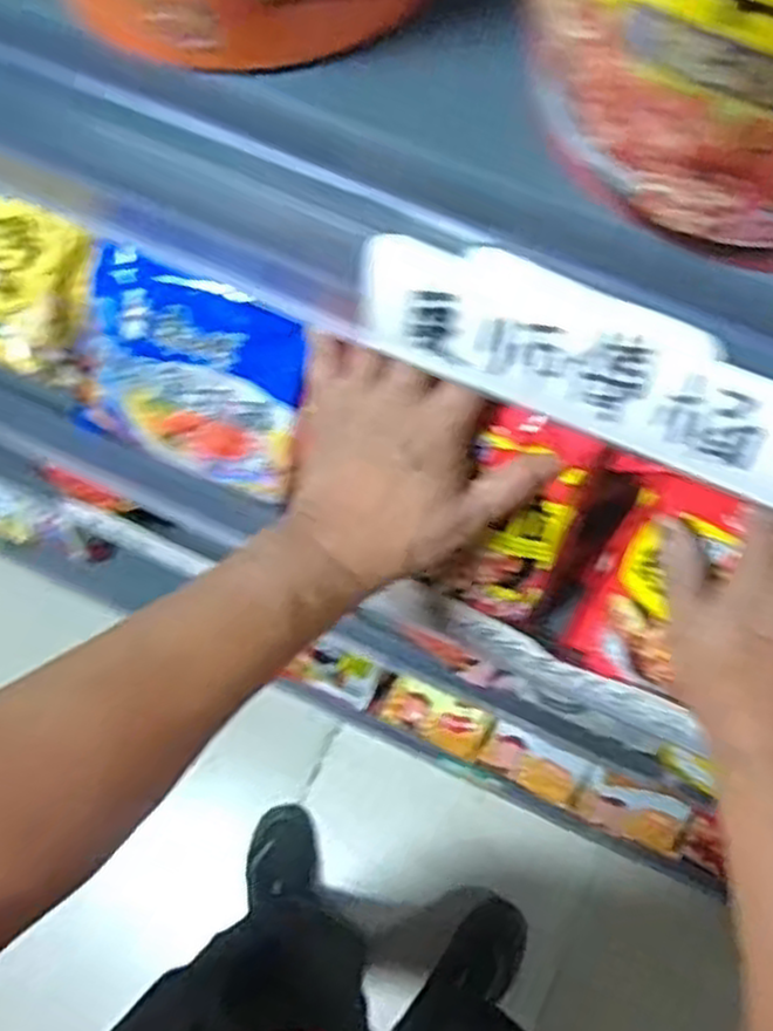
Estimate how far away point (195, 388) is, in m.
0.486
